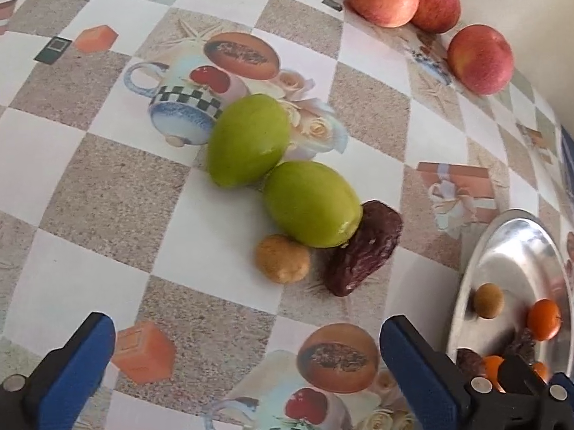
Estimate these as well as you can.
The small brown fruit seen at (281, 258) vs the green fruit seen at (310, 201): smaller in real life is the small brown fruit.
The wrinkly dark brown date seen at (370, 246) reaches the green fruit seen at (310, 201) after moving, by the camera's directions, 3cm left, 2cm up and 1cm back.
Which way the wrinkly dark brown date moves to reach the small brown fruit seen at (281, 258), left or right in the image: left.
